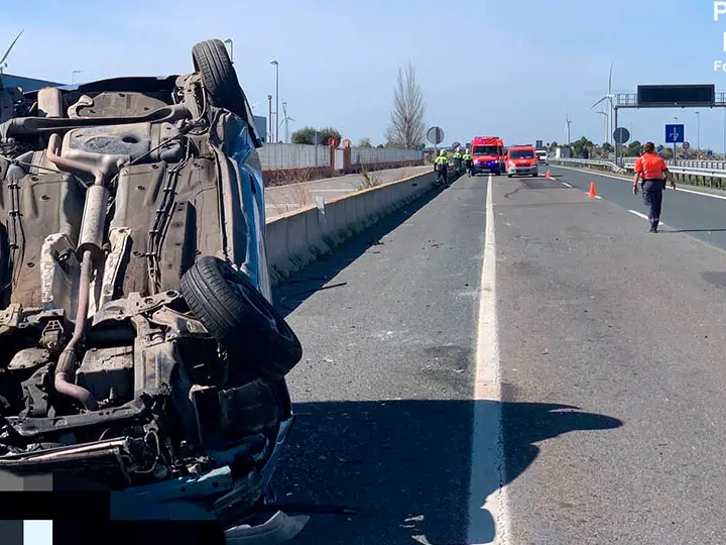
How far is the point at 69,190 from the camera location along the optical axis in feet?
18.6

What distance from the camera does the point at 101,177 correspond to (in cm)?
574

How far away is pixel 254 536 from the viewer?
4563 millimetres

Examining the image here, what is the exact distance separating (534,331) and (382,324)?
161 centimetres

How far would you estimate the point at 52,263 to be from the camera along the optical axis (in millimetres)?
5265

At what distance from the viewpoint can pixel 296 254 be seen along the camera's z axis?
15.6 m

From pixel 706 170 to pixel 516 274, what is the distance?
32.9m

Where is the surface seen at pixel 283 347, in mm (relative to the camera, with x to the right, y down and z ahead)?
(-365, 347, 4743)

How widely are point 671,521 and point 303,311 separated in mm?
7091

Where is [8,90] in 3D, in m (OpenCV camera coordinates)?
(-2.23, -1.15, 6.47)

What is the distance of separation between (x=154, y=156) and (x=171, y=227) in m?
0.65

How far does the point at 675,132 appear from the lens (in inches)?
2398

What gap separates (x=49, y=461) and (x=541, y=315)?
784cm

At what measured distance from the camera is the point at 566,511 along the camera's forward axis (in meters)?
5.31

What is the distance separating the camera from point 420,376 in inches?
329

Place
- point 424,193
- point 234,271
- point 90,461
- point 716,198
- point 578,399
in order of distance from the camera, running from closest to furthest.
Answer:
point 90,461
point 234,271
point 578,399
point 716,198
point 424,193

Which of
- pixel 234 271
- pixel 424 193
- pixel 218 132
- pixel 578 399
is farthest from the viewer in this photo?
pixel 424 193

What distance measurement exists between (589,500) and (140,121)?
133 inches

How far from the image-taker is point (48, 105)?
6.46 meters

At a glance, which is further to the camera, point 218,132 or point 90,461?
point 218,132

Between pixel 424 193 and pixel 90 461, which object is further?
pixel 424 193

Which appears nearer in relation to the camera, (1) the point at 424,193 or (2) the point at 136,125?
(2) the point at 136,125

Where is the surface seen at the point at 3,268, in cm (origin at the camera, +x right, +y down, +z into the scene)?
(-186, -2, 533)
